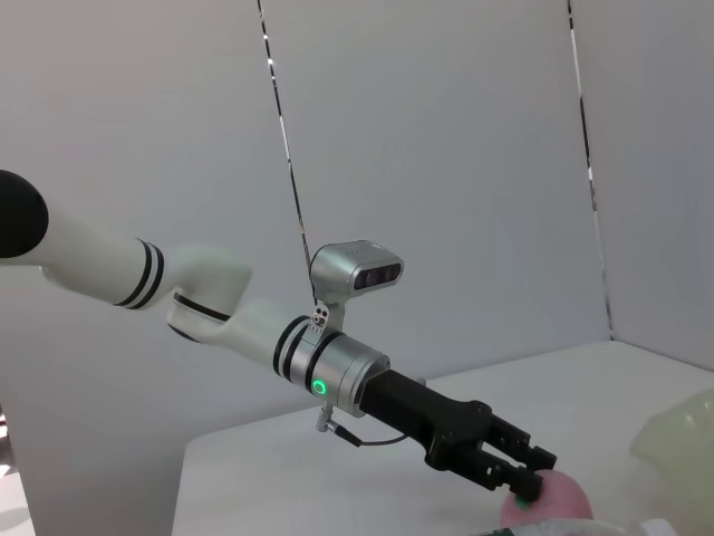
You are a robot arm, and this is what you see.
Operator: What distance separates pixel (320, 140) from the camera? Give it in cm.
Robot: 85
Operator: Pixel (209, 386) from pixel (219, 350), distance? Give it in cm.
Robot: 5
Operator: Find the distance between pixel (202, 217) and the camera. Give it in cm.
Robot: 84
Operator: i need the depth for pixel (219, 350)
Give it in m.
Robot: 0.86
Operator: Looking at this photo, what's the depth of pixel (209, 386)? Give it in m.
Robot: 0.86
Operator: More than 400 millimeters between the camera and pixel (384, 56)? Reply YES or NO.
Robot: YES
